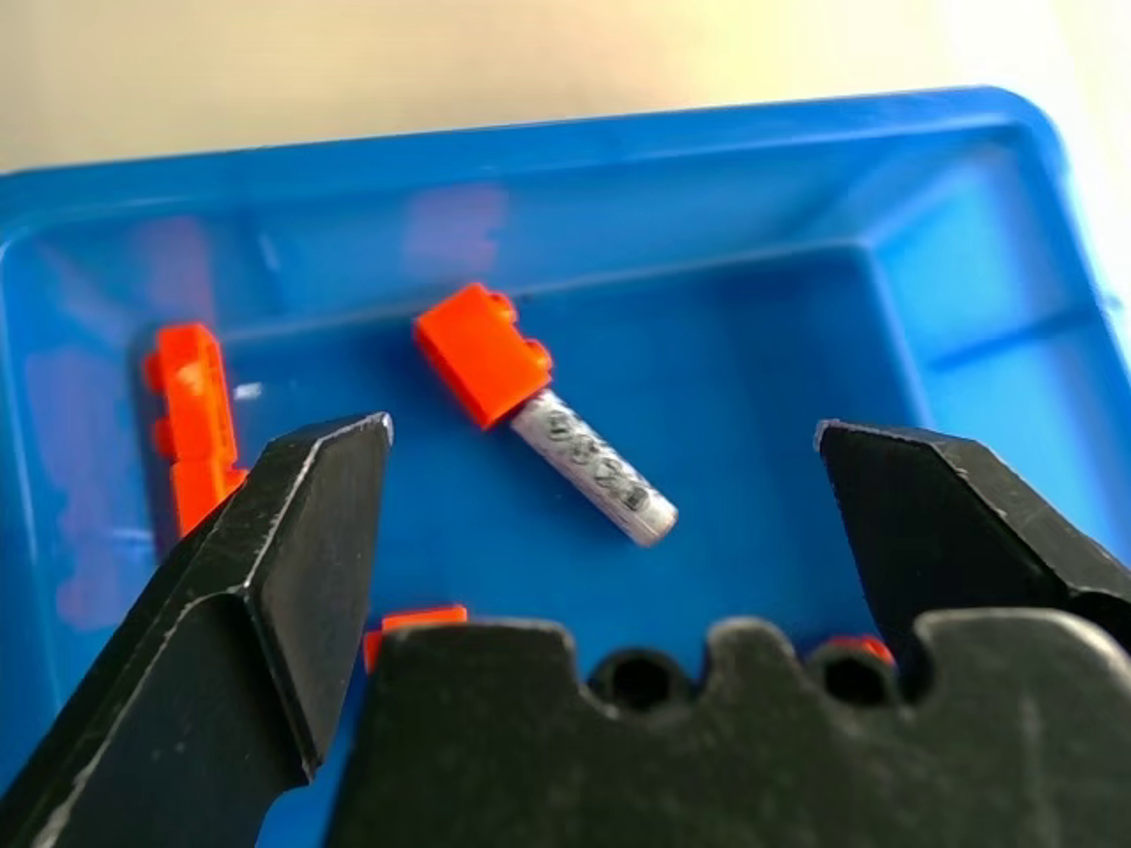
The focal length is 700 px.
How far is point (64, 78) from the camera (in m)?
0.178
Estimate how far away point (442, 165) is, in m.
0.128
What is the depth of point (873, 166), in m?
0.160
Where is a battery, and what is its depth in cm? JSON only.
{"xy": [594, 469], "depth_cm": 16.8}
